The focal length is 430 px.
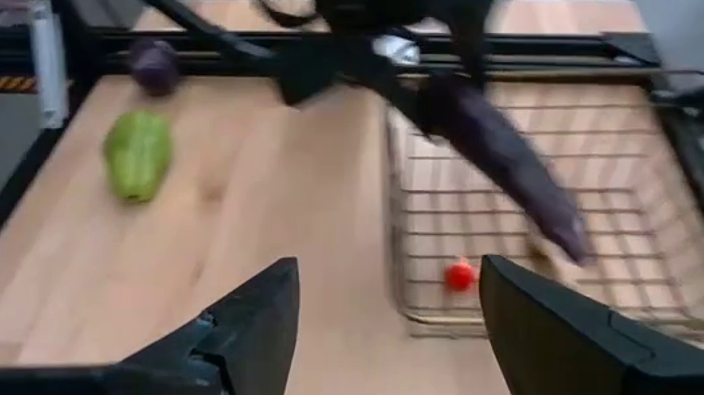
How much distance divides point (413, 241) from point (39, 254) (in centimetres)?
38.3

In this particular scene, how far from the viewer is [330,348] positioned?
364mm

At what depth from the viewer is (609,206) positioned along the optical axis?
1.435 feet

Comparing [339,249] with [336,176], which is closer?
[339,249]

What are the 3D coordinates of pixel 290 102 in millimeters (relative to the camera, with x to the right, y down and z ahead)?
(-37, -57, 258)

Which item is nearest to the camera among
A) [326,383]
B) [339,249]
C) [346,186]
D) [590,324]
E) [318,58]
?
[590,324]

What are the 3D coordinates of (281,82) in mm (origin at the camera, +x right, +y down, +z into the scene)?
(-42, -68, 254)

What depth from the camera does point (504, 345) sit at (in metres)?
0.092

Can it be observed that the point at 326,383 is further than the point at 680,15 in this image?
No

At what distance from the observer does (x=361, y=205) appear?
454 millimetres

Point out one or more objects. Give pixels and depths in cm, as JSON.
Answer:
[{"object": "eggplant", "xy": [511, 161], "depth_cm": 26.7}]

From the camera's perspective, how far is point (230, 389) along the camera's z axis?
0.200ft

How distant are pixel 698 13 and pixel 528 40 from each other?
7.598ft

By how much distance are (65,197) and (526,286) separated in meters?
0.527

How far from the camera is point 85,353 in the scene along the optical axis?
368 millimetres

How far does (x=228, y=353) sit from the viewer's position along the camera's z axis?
0.061 meters

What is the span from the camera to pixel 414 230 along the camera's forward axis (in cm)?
43.2

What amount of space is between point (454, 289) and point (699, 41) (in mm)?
2435
